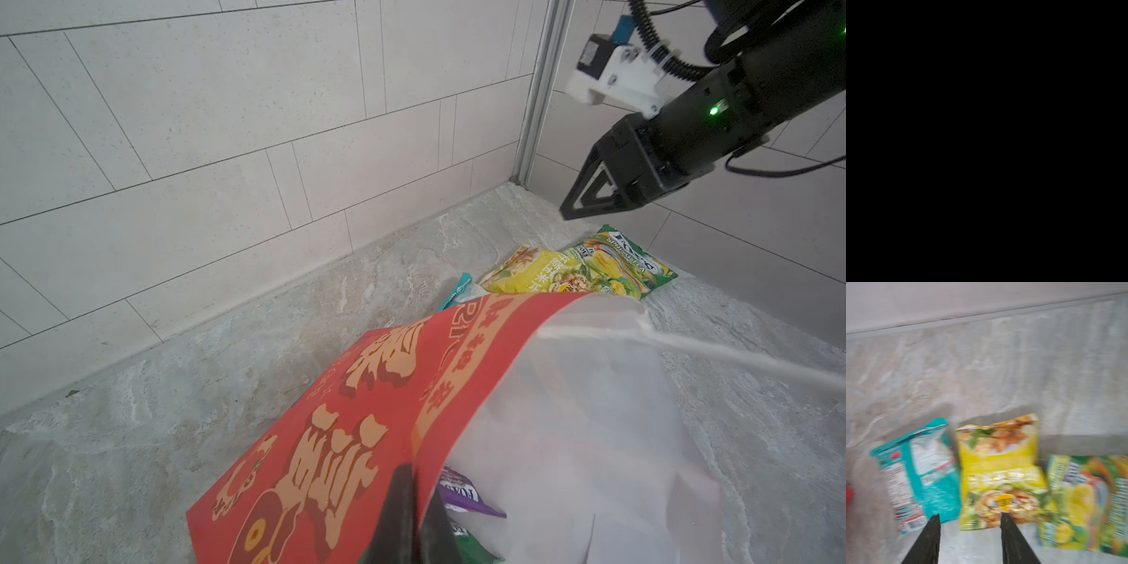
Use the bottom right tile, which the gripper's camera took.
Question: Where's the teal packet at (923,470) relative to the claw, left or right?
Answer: left

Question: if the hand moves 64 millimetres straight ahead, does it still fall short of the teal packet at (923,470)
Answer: yes

